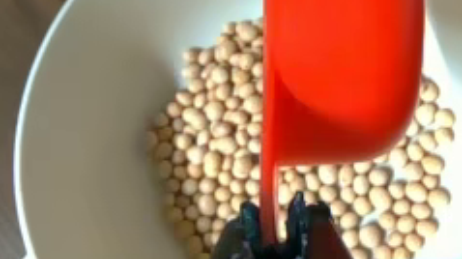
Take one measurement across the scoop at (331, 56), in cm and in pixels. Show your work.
Real size ~ 2.4 cm
Opposite edges: (264, 56), (419, 58)
Apparent size = sqrt((419 - 264)**2 + (58 - 56)**2) = 155 px
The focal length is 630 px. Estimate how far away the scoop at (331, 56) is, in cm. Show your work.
Distance = focal length * real size / apparent size = 630 * 2.4 / 155 = 9.8 cm
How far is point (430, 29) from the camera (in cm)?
23.6
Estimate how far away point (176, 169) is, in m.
0.248
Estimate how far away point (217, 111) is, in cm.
24.8
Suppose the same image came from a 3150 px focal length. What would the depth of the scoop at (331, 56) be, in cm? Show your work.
Distance = focal length * real size / apparent size = 3150 * 2.4 / 155 = 48.8 cm
